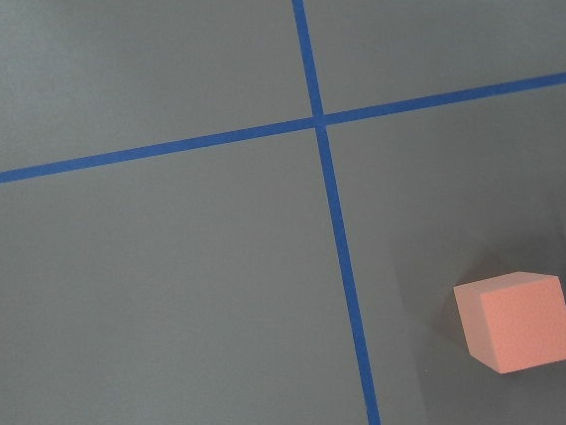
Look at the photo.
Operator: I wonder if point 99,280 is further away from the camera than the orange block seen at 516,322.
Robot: yep
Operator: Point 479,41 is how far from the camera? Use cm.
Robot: 41.3 centimetres
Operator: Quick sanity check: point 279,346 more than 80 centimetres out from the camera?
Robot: nope
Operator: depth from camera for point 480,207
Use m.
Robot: 0.403 metres
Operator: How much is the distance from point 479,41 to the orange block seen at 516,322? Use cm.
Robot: 25.0 centimetres
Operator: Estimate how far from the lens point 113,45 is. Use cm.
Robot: 42.8 centimetres
